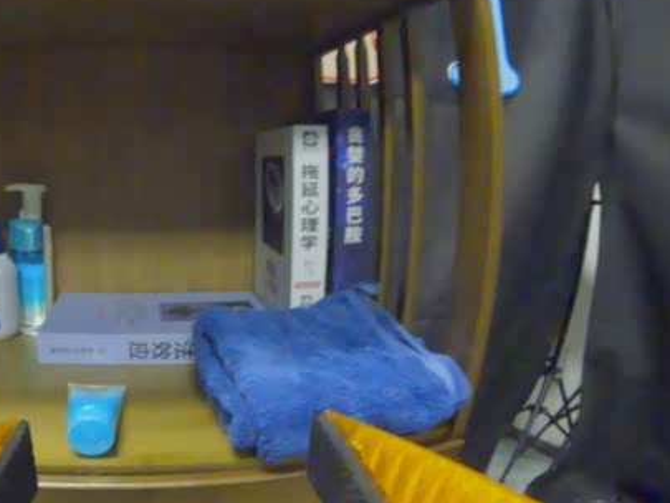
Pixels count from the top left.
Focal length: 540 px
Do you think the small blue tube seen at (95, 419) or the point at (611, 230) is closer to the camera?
The small blue tube seen at (95, 419).
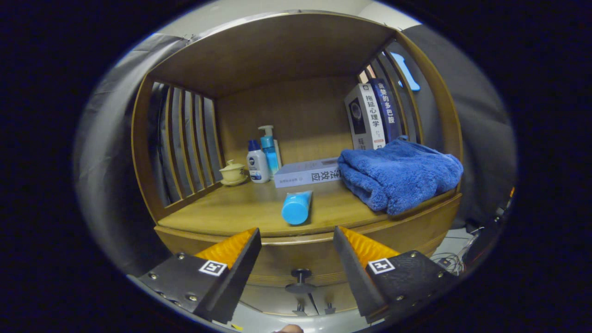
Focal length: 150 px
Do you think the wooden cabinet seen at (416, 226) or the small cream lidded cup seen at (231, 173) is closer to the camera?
The wooden cabinet.
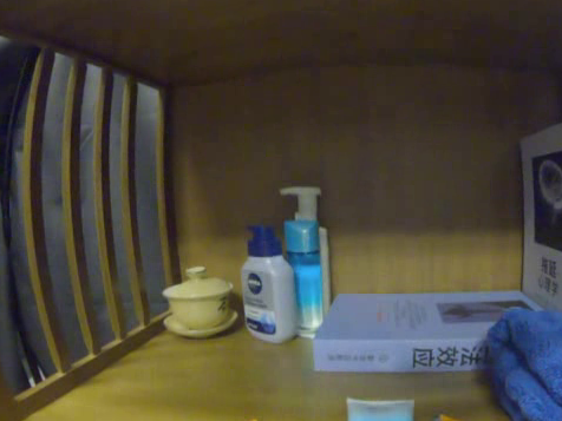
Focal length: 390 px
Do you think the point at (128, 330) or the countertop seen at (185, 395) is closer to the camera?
The countertop seen at (185, 395).
